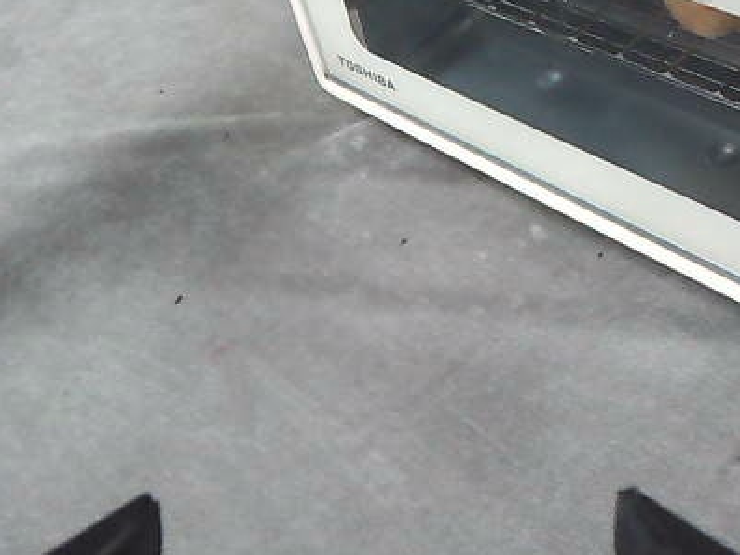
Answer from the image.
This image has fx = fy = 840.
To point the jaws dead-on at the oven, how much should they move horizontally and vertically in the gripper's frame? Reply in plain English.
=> In the wrist camera view, aligning the jaws with the oven takes a move of 15.5 cm right and 3.8 cm up.
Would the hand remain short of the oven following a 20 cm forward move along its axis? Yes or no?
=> yes
